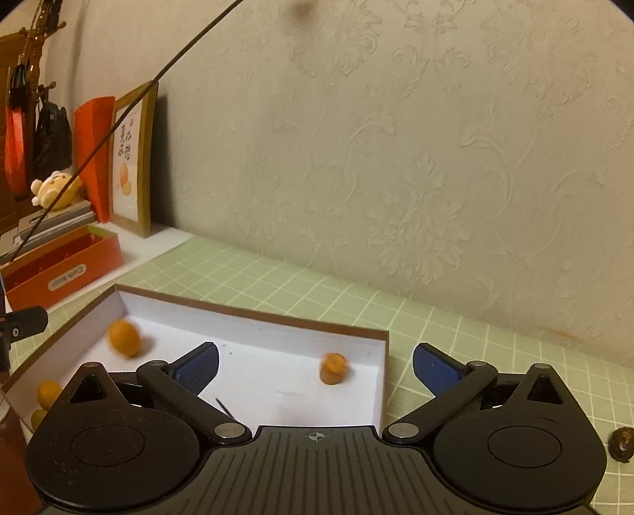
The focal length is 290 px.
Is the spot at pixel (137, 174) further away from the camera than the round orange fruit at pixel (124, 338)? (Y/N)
Y
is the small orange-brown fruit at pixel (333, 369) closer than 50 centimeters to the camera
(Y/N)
Y
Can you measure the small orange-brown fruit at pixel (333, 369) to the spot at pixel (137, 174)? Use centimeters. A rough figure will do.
57 centimeters
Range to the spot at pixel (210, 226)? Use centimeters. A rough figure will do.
56 centimeters
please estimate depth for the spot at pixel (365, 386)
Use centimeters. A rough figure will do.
24 centimeters
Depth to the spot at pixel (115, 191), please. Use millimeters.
618 millimeters
